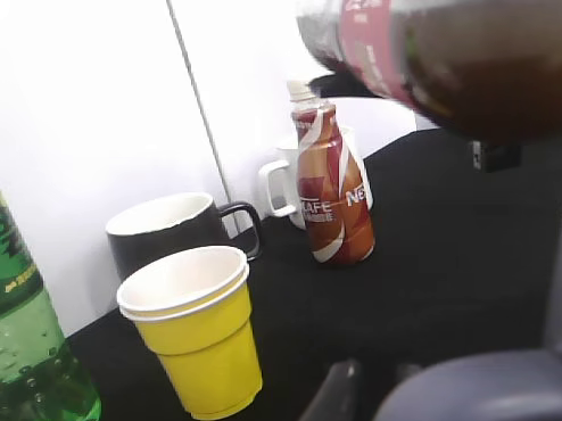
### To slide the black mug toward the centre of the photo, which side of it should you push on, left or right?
left

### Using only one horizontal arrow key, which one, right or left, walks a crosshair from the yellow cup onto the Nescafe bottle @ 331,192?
right

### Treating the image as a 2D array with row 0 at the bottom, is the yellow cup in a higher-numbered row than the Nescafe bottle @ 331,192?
no

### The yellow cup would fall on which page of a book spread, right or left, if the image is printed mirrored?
right

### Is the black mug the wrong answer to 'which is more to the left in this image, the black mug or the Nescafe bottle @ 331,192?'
no

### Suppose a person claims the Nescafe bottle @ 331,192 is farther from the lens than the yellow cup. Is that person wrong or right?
right

